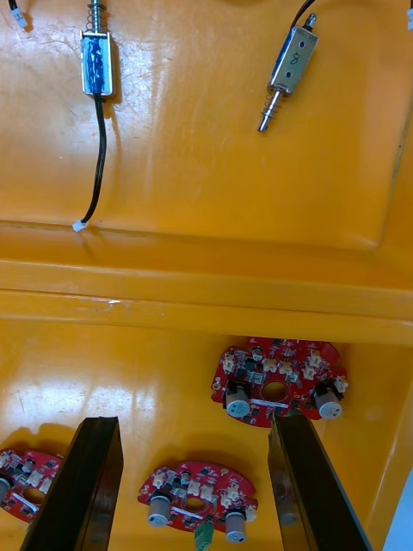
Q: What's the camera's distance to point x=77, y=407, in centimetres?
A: 25.0 cm
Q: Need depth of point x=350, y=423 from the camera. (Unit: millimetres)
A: 231 mm
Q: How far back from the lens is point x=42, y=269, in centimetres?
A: 15.5 cm
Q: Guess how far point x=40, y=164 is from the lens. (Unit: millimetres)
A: 203 mm
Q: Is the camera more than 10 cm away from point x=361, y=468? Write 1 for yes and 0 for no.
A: 1
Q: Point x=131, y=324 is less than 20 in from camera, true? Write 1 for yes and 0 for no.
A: 1
